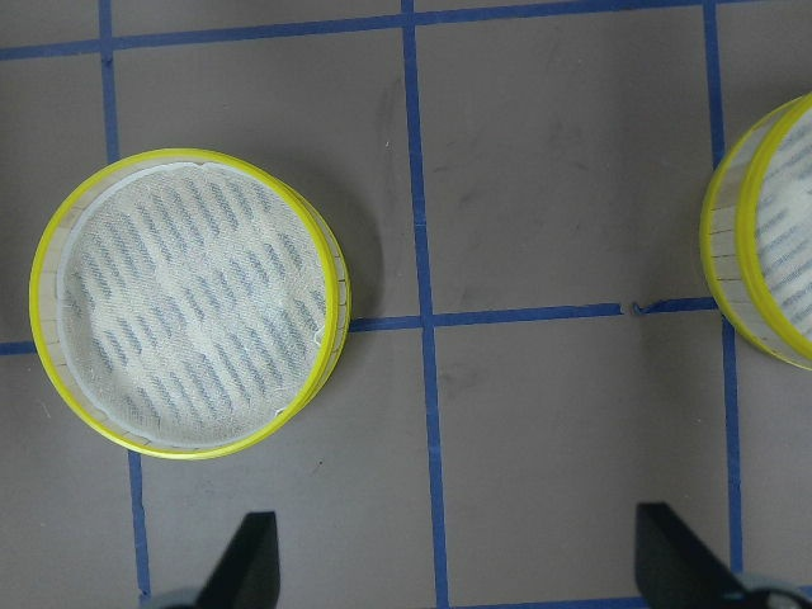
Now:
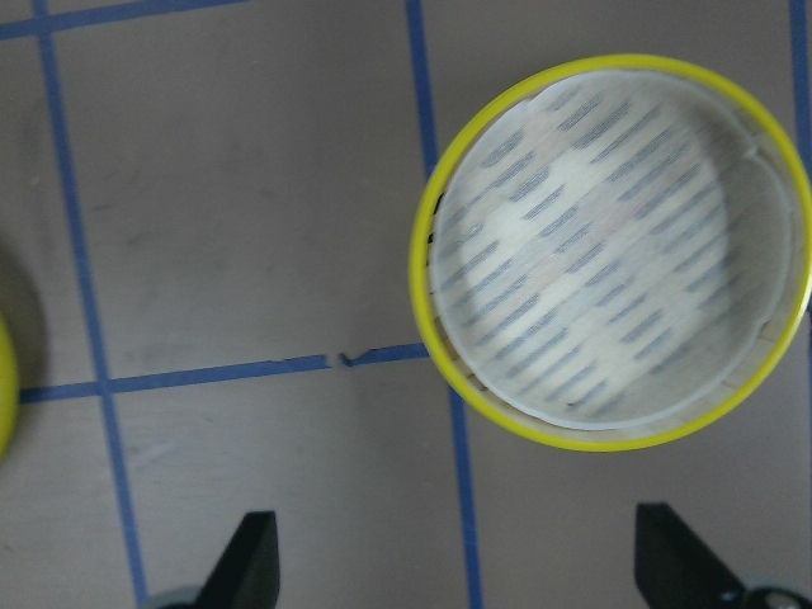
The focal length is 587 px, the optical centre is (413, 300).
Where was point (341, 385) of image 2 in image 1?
[632, 329]
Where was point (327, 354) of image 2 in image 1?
[622, 303]
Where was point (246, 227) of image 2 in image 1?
[563, 192]
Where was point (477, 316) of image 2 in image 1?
[768, 270]
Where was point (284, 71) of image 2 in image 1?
[605, 68]
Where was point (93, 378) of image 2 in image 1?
[417, 313]
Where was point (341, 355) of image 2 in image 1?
[634, 304]
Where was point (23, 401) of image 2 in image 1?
[353, 329]
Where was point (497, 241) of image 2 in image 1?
[787, 210]
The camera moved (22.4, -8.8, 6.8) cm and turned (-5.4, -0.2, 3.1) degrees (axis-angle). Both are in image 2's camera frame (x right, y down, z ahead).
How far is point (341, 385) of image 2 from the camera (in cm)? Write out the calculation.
In image 1: (632, 329)
Lens distortion: small
Corrected for the turn = (632, 329) rotated by (5.4, 0.2, -3.1) degrees = (634, 262)
Parallax in x = 634 - 341 = 293 px
Pixels from centre = 634 - 413 = 221 px
Depth = (focal length × move right - pixels from centre × move ahead) / parallax = (587 × 22.4 - 221 × 6.8) / 293 = (13148.8 - 1502.8) / 293 = 11646 / 293 = 39.7 cm
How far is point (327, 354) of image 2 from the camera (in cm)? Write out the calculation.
In image 1: (622, 303)
Lens distortion: small
Corrected for the turn = (622, 303) rotated by (5.4, 0.2, -3.1) degrees = (624, 236)
Parallax in x = 624 - 327 = 297 px
Pixels from centre = 624 - 413 = 211 px
Depth = (focal length × move right - pixels from centre × move ahead) / parallax = (587 × 22.4 - 211 × 6.8) / 297 = (13148.8 - 1434.8) / 297 = 11714 / 297 = 39.4 cm
